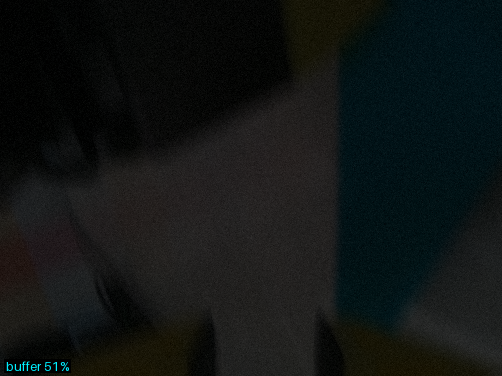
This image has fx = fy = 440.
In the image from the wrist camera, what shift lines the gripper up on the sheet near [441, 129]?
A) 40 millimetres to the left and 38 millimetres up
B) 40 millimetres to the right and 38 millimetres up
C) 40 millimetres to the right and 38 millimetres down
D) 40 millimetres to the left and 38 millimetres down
B)
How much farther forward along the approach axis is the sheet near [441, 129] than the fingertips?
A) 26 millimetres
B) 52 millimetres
A)
